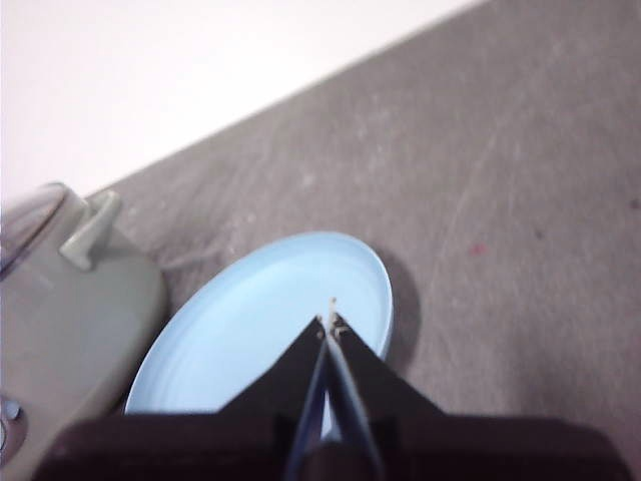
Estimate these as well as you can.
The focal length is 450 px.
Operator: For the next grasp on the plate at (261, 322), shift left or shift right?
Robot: Aligning the TCP with the plate at (261, 322) requires a shift to the left.
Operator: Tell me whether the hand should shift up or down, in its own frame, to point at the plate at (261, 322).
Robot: For pointing at the plate at (261, 322), the required vertical shift in gripper coordinates is down.
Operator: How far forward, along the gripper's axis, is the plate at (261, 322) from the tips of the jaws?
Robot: In the gripper's forward direction, the gap from the tips to the plate at (261, 322) measures 177 millimetres.
